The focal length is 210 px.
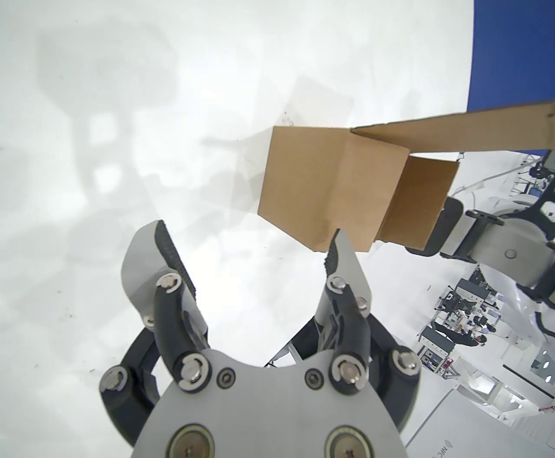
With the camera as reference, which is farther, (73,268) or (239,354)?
(239,354)

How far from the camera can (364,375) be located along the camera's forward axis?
0.058 m

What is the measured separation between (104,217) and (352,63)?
25.1 centimetres

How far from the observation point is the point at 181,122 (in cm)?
13.6

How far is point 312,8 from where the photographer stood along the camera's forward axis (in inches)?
5.95

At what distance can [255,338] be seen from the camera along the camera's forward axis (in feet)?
0.919

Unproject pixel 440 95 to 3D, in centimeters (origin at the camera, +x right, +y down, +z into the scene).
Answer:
(26.3, -21.5, 29.8)

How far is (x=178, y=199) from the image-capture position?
155 mm

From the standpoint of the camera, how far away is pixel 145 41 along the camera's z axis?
0.358 ft

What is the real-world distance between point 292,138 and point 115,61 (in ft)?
0.381

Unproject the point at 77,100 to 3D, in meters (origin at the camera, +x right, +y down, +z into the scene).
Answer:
(-0.104, -0.072, 0.103)

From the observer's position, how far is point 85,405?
175 millimetres

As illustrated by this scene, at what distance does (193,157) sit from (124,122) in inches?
1.78

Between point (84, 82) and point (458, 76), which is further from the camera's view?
point (458, 76)

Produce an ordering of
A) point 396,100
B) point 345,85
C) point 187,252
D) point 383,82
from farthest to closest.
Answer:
1. point 396,100
2. point 383,82
3. point 345,85
4. point 187,252

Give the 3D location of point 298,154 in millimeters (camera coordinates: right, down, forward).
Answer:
(21, -59, 152)

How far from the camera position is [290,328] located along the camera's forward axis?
32.1cm

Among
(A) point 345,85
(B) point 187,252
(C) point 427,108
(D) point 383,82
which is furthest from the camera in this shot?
(C) point 427,108

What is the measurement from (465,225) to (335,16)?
0.694 feet

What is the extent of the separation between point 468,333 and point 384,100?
272.13 inches

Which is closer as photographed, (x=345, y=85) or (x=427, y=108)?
(x=345, y=85)

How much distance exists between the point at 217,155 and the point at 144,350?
0.437 ft

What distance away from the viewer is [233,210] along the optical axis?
0.607ft
